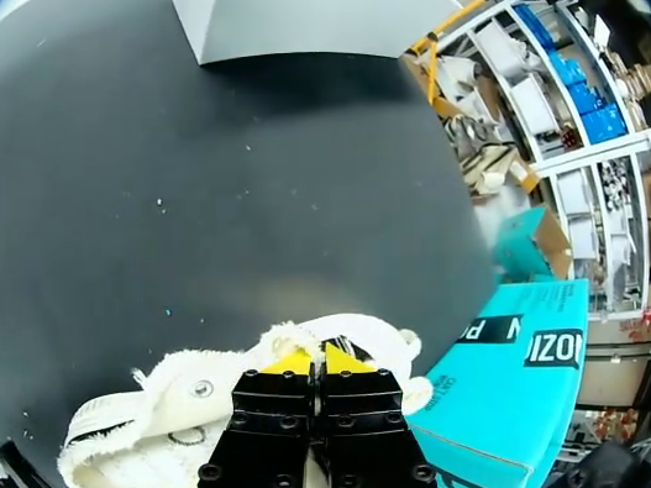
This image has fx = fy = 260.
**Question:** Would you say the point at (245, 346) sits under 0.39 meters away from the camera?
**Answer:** Yes

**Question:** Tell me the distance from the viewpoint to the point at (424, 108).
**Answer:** 0.31 meters

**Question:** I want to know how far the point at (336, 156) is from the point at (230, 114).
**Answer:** 0.10 meters

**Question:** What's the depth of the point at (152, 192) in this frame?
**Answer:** 0.15 meters

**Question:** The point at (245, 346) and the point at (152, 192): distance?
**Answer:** 0.12 meters

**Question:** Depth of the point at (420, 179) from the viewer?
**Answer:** 0.28 meters

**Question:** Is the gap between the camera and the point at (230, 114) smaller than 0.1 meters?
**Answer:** No

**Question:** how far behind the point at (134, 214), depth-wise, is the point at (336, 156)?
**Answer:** 0.09 meters

